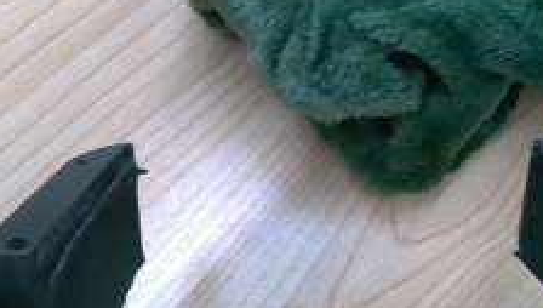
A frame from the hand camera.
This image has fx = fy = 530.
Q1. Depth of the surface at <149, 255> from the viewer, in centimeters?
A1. 14.4 cm from the camera.

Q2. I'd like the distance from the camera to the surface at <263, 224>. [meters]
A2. That's 0.147 m.

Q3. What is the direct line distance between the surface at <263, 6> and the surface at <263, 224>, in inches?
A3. roughly 2.4 in

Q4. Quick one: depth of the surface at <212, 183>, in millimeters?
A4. 151 mm from the camera.

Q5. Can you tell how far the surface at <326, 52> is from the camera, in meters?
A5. It's 0.117 m away.

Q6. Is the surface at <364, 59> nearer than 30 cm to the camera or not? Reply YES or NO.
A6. YES

